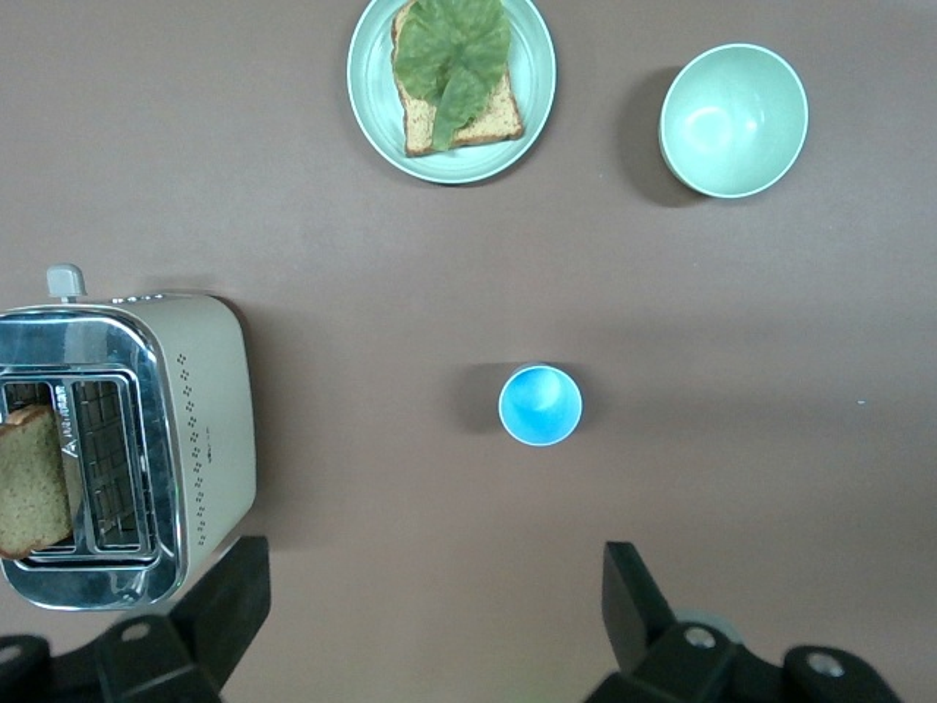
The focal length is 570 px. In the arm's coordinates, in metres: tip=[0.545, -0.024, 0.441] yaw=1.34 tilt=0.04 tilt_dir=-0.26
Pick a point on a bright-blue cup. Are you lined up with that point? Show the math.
Bright-blue cup: at (542, 402)
Where the gripper would land: (464, 363)
Error right in the image ≈ 0.082 m
Error up in the image ≈ -0.041 m
Image right, in the arm's axes = (cos(yaw), sin(yaw)) = (cos(1.34), sin(1.34)) = (0.229, 0.973)
Image up, in the arm's axes = (-sin(yaw), cos(yaw)) = (-0.973, 0.229)
Move = error right * image right + error up * image up = 0.082 * (0.229, 0.973) + (-0.041) * (-0.973, 0.229) = (0.059, 0.070) m
Goal = tip + move = (0.545, -0.024) + (0.059, 0.070) = (0.604, 0.046) m
Length of the move = sqrt(0.059^2 + 0.070^2) = 0.092 m
Lined up (within 0.02 m)? 0.092 >= 0.02, so no
